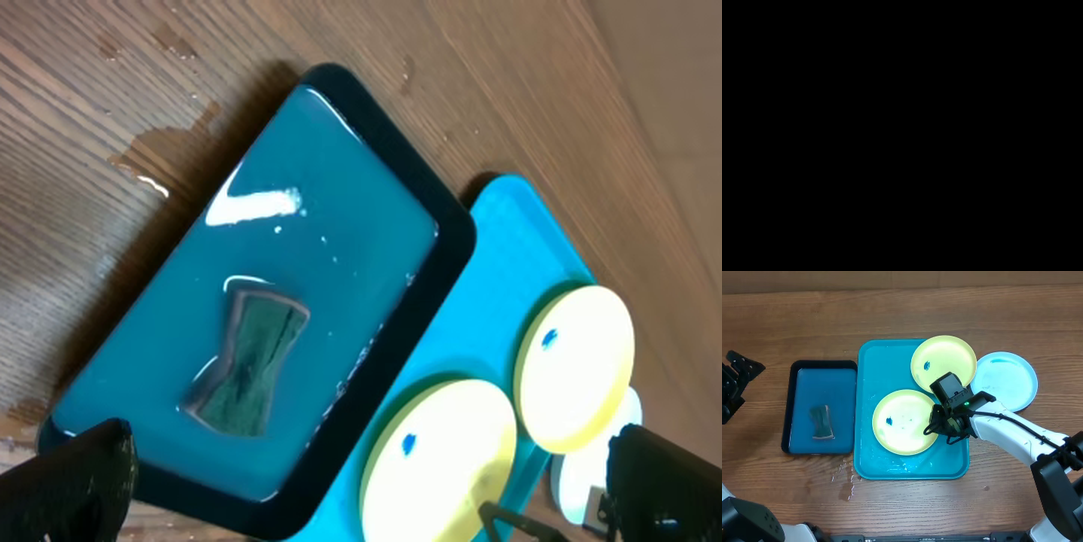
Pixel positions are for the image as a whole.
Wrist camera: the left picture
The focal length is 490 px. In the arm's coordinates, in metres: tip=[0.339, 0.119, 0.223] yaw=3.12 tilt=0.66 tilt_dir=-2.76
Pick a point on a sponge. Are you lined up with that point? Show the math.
Sponge: pixel (247, 362)
Going straight down, the gripper lands at: (136, 259)
Offset right in the image ≈ 0.053 m
Offset up in the image ≈ -0.066 m
Image right, in the arm's axes = (cos(yaw), sin(yaw)) = (cos(3.12), sin(3.12)) = (-1.000, 0.022)
Image up, in the arm's axes = (-sin(yaw), cos(yaw)) = (-0.022, -1.000)
Move = offset right * image right + offset up * image up = 0.053 * (-1.000, 0.022) + (-0.066) * (-0.022, -1.000) = (-0.052, 0.067) m
Target = tip + move = (0.339, 0.119) + (-0.052, 0.067) = (0.287, 0.186) m
Length of the move = sqrt((-0.052)^2 + 0.067^2) = 0.085 m
Lined up (within 0.02 m)? 0.085 >= 0.02, so no
